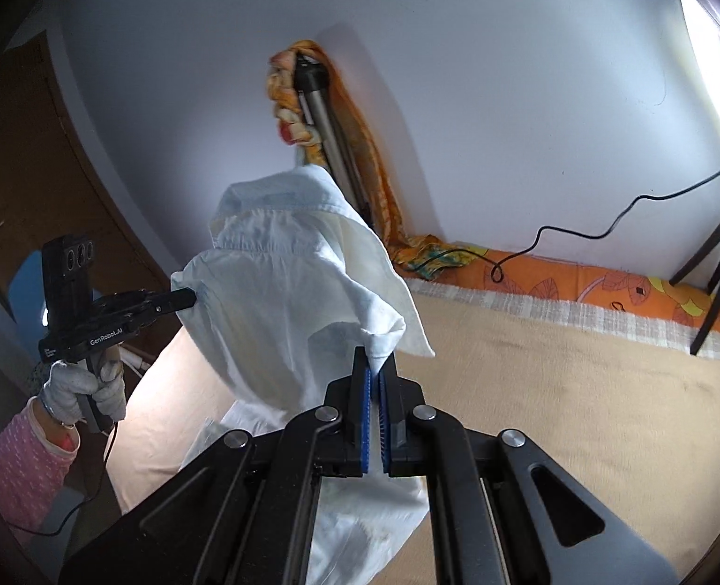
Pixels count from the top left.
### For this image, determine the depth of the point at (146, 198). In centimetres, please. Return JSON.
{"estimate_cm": 104.9}

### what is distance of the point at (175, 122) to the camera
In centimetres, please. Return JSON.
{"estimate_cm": 51.0}

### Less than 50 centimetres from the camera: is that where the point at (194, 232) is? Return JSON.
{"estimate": false}

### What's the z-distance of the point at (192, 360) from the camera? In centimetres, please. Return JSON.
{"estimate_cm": 41.7}

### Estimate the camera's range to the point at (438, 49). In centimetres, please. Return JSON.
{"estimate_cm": 20.8}

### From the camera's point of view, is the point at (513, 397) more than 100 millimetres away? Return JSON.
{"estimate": true}

